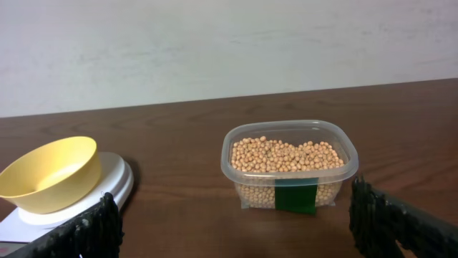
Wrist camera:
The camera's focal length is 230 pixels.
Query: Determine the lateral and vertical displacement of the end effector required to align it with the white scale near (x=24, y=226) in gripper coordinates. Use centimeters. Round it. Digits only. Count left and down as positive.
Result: +26, +16
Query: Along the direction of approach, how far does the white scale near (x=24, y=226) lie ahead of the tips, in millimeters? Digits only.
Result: 142
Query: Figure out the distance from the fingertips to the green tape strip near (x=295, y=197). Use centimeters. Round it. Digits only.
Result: 20
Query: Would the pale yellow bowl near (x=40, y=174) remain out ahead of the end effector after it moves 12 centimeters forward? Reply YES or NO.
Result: YES.
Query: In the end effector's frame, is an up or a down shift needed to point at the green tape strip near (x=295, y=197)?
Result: down
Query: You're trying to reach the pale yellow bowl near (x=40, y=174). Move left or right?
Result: left
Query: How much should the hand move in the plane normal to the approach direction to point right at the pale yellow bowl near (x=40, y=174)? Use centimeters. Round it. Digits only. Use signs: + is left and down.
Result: +27, +13
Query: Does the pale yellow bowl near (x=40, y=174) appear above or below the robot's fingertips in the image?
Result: Above.
